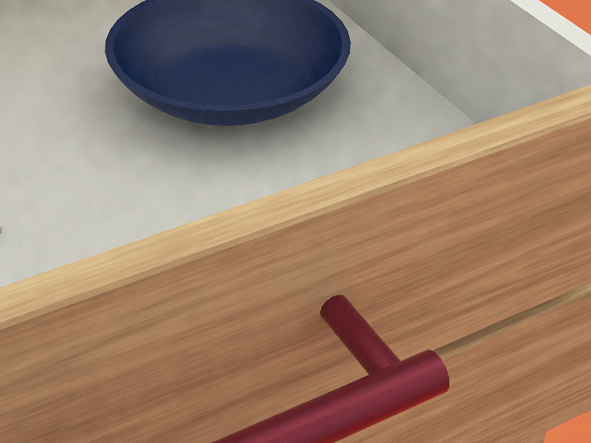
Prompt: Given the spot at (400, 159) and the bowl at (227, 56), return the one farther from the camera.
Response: bowl at (227, 56)

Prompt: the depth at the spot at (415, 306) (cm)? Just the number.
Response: 29.7

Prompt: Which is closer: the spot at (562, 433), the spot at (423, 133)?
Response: spot at (423, 133)

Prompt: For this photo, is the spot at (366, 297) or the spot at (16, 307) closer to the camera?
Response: spot at (16, 307)

